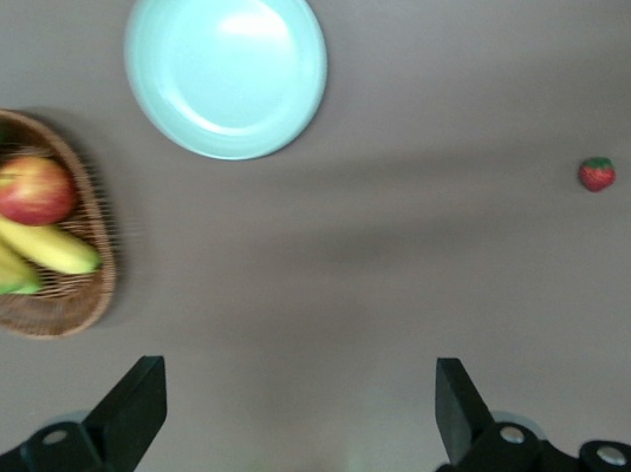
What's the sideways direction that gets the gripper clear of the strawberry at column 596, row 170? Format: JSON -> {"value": "left"}
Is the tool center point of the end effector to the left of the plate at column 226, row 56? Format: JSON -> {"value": false}
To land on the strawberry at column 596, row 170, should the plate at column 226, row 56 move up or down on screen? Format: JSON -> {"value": "down"}
